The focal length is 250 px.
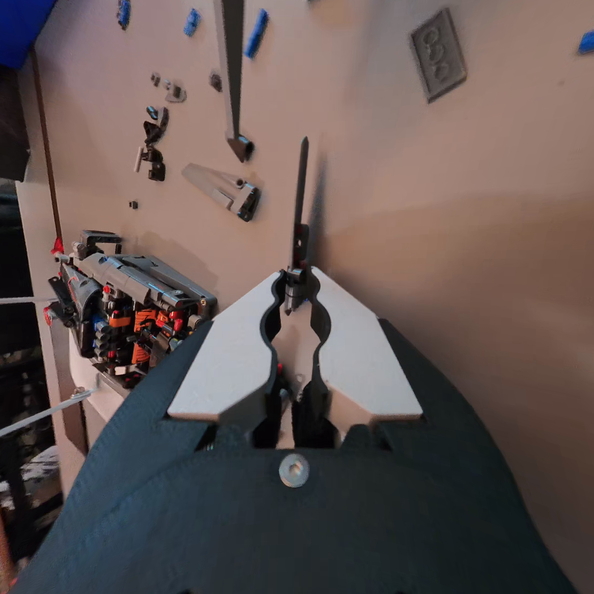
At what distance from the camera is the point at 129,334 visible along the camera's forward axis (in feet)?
0.740

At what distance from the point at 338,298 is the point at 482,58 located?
120mm

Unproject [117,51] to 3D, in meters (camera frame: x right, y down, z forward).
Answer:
(-0.170, -0.232, 0.236)

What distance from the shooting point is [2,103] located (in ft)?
1.175

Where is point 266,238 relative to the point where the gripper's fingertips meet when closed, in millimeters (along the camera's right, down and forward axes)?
(-22, -26, 27)

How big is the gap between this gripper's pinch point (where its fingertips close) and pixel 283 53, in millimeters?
133

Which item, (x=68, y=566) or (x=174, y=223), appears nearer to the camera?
(x=68, y=566)

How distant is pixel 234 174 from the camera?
185 mm

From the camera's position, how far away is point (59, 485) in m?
2.970

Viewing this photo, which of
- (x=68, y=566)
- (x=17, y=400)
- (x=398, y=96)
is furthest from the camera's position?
(x=17, y=400)

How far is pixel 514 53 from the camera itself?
10.1 centimetres

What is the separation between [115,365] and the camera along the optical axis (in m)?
0.234

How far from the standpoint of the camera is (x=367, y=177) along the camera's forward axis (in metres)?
0.138

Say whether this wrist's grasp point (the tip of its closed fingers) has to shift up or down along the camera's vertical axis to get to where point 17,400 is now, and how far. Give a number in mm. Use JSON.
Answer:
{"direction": "down", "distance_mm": 622}

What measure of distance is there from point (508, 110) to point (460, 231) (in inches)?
1.99

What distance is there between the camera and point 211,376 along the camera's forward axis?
7.3 centimetres

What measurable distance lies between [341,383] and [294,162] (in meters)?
0.142

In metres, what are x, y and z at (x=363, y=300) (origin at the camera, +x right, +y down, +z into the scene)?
(0.040, 0.002, 0.149)

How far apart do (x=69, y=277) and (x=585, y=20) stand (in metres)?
0.361

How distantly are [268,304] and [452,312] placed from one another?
0.094 metres

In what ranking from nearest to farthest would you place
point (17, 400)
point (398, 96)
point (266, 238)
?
point (398, 96), point (266, 238), point (17, 400)

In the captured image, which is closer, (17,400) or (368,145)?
(368,145)

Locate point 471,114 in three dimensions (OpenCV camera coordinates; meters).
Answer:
(0.078, -0.082, 0.111)

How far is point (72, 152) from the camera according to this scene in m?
0.312

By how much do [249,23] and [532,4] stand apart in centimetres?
15.2

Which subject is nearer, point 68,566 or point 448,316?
point 68,566

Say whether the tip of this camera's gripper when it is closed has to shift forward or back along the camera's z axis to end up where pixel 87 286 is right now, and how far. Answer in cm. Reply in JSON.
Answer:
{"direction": "forward", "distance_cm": 6.3}
